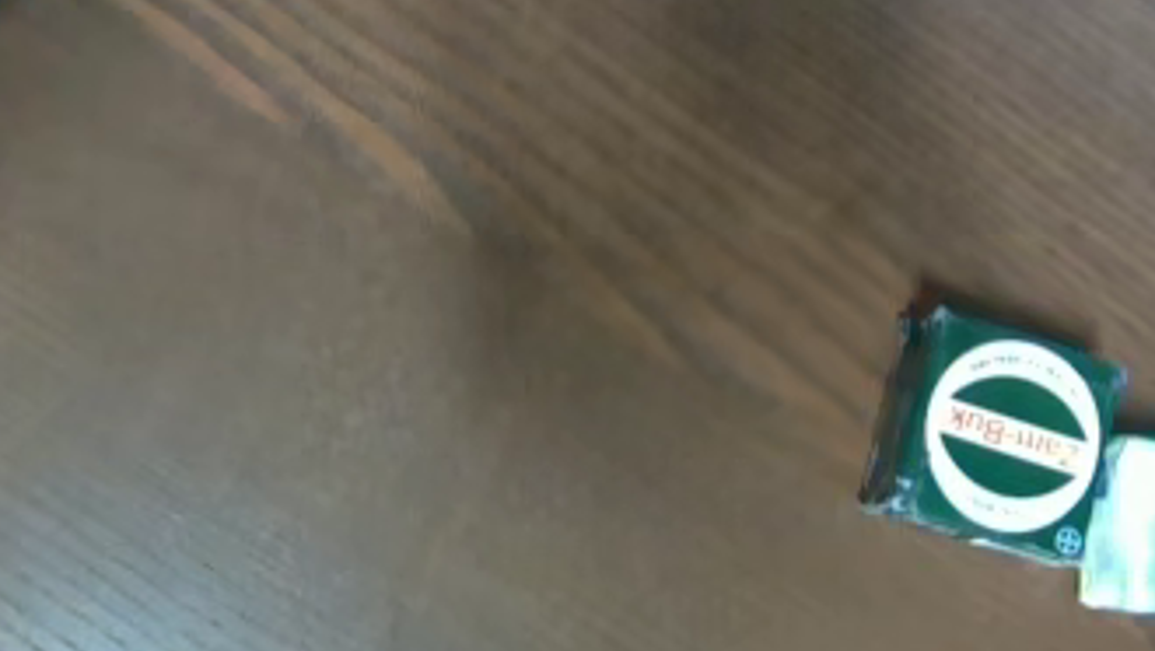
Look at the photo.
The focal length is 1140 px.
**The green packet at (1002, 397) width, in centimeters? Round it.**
6

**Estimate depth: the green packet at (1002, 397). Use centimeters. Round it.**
33

